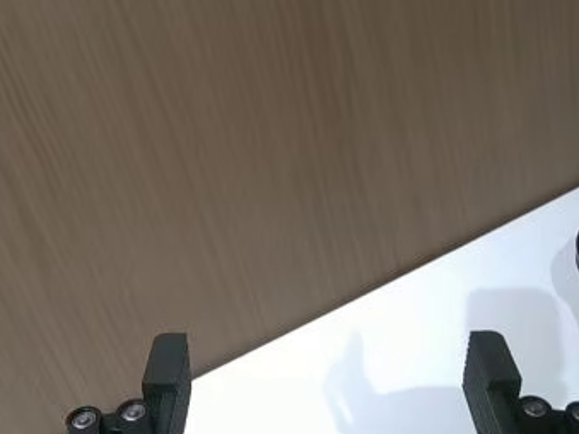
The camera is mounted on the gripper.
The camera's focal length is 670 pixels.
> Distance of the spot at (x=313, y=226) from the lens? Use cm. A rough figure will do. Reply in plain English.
Roughly 44 centimeters.
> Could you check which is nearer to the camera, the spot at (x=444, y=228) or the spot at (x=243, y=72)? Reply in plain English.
I'd say the spot at (x=243, y=72).
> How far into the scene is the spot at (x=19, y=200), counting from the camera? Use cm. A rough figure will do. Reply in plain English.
It's about 36 centimeters away.
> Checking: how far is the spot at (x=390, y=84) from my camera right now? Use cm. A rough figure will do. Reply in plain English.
It's roughly 43 centimeters from the lens.
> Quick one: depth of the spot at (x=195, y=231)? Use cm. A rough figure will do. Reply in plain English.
Close to 41 centimeters.
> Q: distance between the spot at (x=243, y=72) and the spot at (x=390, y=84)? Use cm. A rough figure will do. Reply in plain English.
Approximately 10 centimeters.
